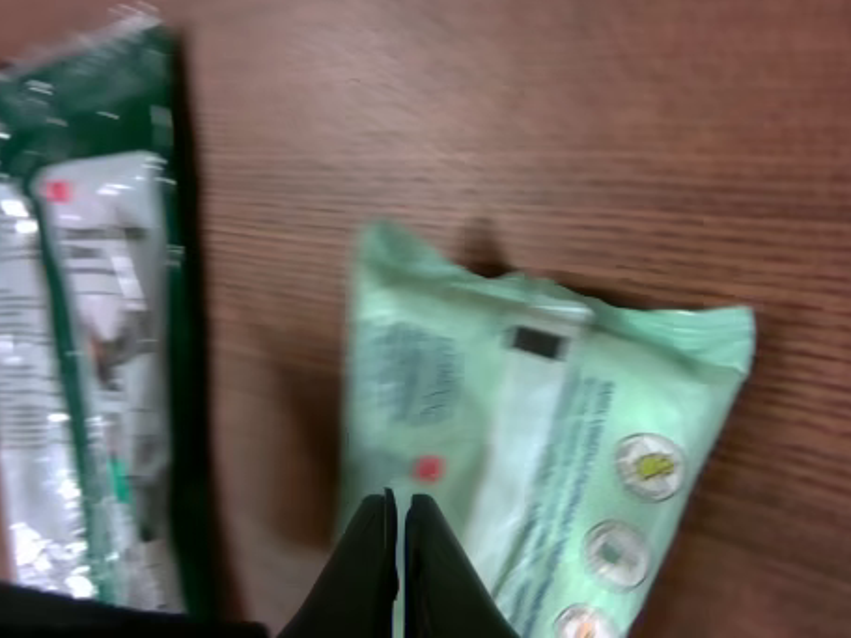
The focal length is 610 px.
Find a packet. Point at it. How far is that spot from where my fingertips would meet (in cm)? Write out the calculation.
Where the fingertips would meet: at (397, 523), depth ≈ 9.5 cm
Packet: at (540, 398), depth ≈ 12.0 cm
Forward = object depth - fingertip depth = 12.0 - 9.5 = 2.5 cm
Right of the fingertips ≈ 2.8 cm
Down from the fingertips ≈ -1.6 cm
Straight-line distance = sqrt(forward^2 + right^2 + down^2) = sqrt(2.5^2 + 2.8^2 + (-1.6)^2) = 4.1 cm
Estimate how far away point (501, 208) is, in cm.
14.4
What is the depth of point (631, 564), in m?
0.117
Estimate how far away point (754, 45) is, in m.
0.113
